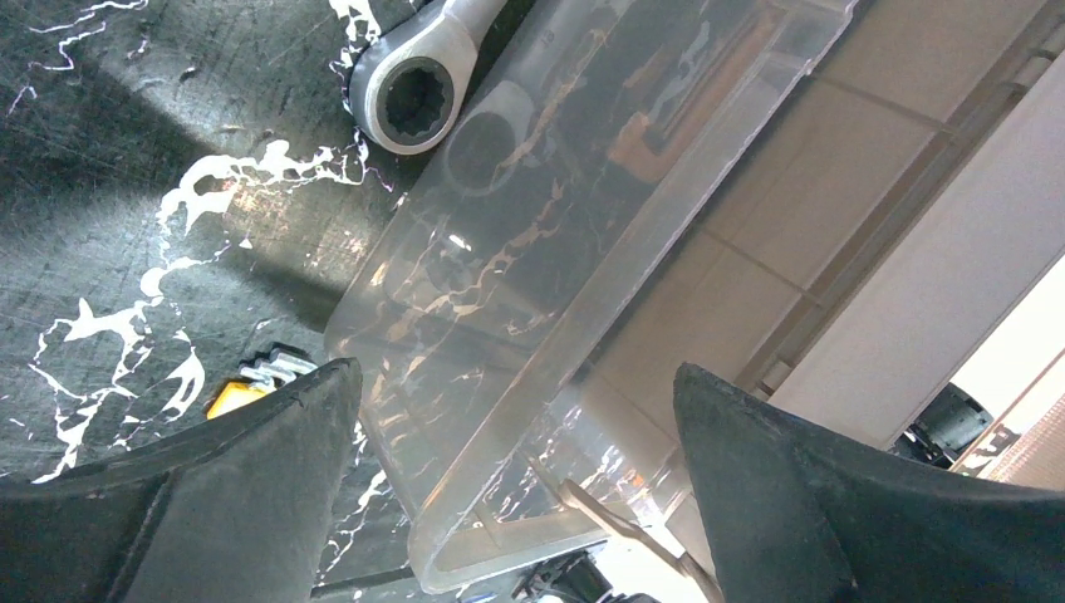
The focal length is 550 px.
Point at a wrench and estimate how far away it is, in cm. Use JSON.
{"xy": [408, 84], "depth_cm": 17.4}
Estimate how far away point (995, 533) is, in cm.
4.9
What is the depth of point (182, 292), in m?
0.170
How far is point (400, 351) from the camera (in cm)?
17.9
